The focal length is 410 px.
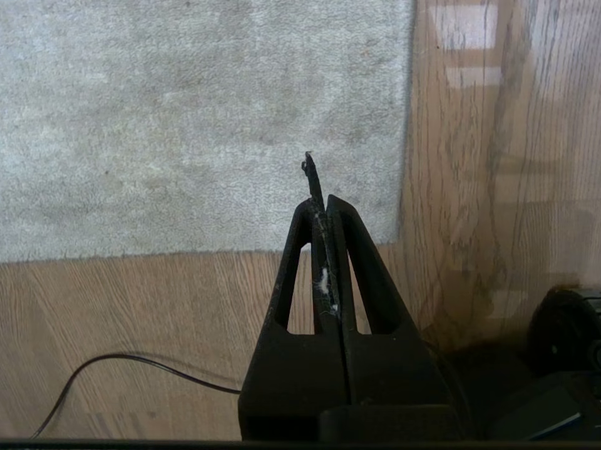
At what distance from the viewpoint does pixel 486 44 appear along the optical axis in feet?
1.350

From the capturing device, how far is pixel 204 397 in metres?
0.604

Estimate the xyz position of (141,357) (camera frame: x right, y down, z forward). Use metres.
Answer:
(-0.231, 0.193, 0.575)

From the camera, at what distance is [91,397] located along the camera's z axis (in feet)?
2.005

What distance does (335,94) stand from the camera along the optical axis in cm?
41.7

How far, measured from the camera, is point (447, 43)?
0.411 metres

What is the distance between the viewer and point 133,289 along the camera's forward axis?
0.527 m

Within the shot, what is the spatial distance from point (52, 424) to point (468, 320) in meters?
0.668

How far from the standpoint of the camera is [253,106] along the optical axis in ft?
1.392

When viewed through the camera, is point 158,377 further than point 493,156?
Yes

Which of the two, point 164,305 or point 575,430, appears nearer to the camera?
point 575,430

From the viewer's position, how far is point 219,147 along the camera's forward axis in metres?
0.442

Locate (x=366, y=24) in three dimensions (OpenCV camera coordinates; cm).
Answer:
(6.3, -19.4, 39.4)

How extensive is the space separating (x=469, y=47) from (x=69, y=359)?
658 millimetres

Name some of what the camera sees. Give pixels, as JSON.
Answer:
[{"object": "thin black cable", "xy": [149, 361]}]

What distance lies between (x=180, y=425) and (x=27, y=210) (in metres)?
0.396

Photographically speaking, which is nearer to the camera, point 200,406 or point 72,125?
point 72,125

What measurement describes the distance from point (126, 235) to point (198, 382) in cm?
25.2
